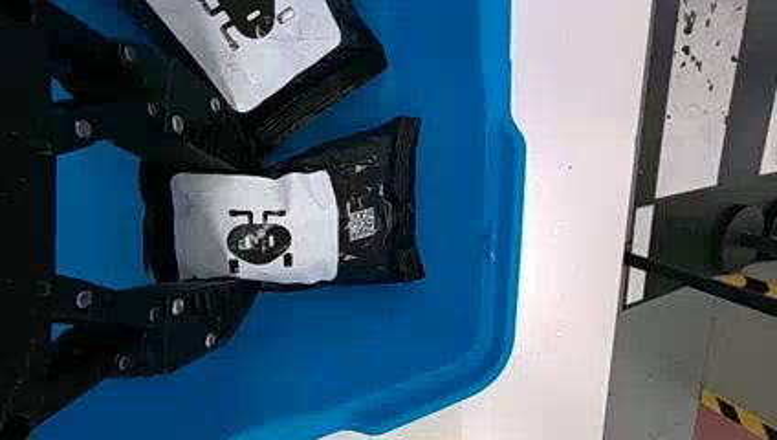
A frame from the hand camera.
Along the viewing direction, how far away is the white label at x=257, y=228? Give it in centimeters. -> 17.2
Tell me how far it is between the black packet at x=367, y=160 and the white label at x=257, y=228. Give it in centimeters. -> 5.8
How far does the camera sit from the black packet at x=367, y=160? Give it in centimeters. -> 18.5
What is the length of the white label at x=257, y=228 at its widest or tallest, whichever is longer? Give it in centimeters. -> 7.1
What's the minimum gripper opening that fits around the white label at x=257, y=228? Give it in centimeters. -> 4.6
